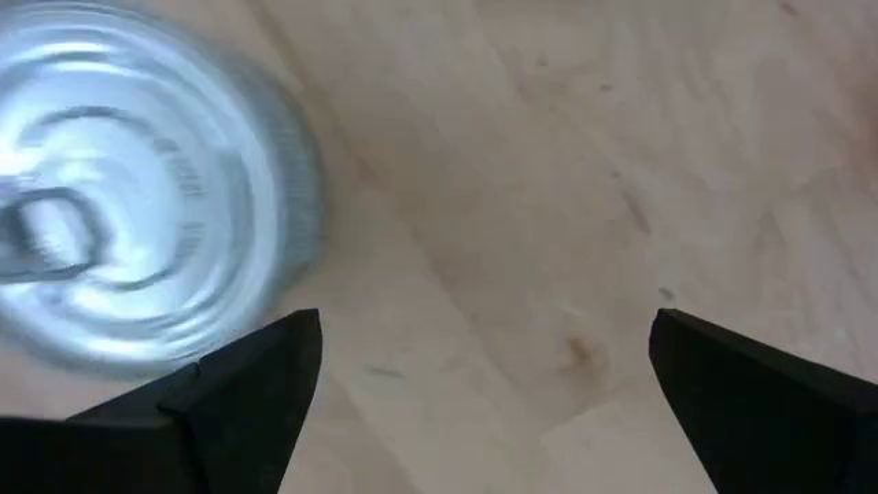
Input: How far to the left or right of where the gripper is pointing is the tin can at [162, 240]?
Output: left 7.2 cm
Input: How far vertically does the tin can at [162, 240] sit from the gripper's forward line, in the gripper's own frame?
Output: up 2.4 cm
